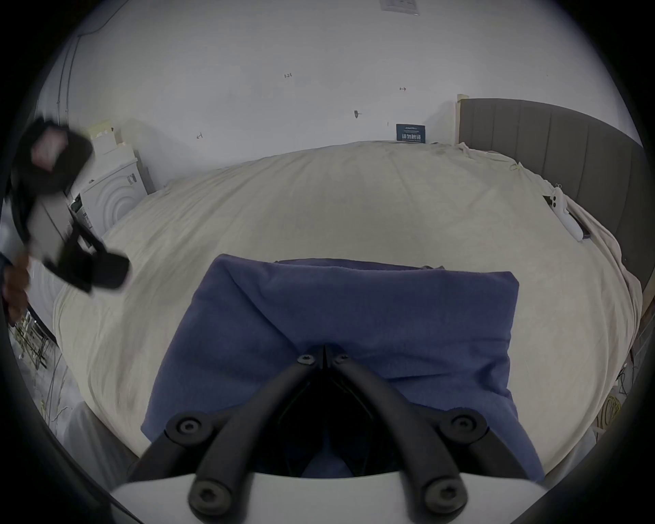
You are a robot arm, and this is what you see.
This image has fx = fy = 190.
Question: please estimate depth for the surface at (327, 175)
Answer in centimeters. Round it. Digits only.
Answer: 41

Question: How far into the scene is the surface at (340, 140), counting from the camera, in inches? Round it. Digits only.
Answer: 37

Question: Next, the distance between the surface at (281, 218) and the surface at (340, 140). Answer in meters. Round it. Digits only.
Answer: 0.93

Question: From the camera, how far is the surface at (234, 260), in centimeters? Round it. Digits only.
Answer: 16

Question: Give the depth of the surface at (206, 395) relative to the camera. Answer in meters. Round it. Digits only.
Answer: 0.10

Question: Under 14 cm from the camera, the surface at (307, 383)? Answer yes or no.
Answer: Yes.

